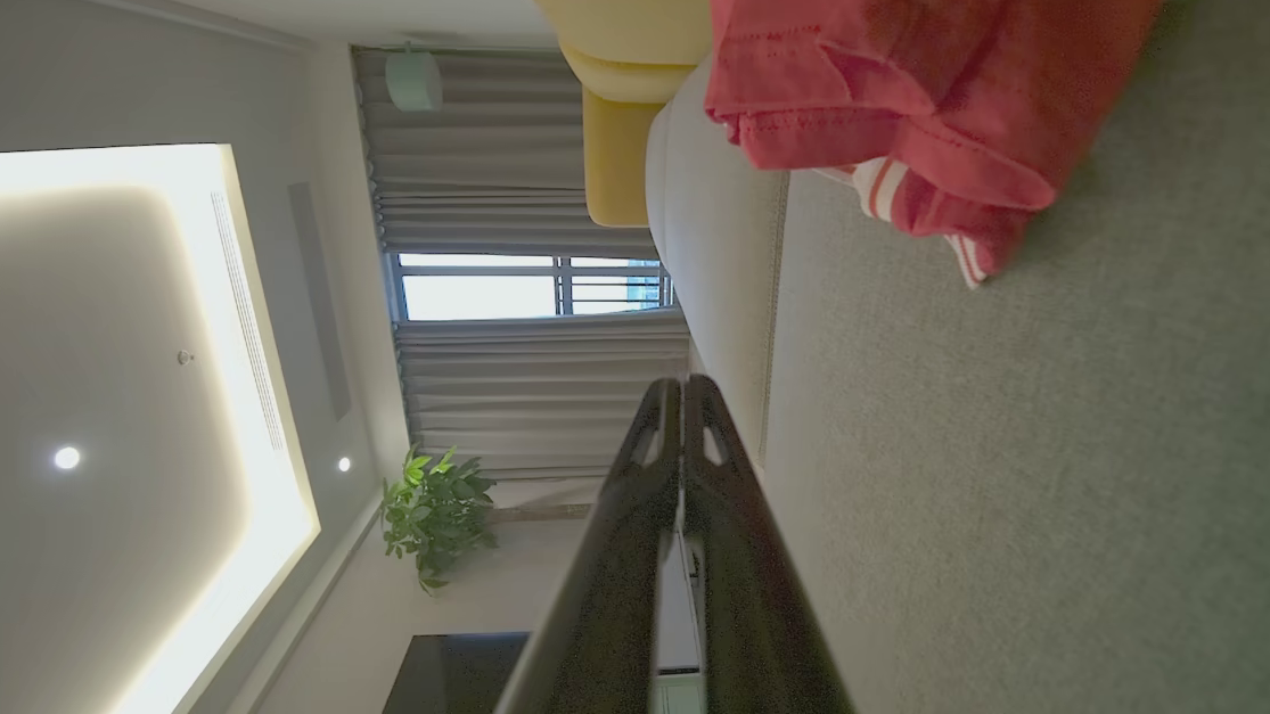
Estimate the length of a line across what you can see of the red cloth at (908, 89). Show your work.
Actual size: about 10.0 cm
Endpoints: (707, 89), (1121, 89)
Size in pixels = 1121 - 707 = 414 px
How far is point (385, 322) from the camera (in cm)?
367.3
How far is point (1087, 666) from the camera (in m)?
0.134
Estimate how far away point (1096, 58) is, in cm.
10.8
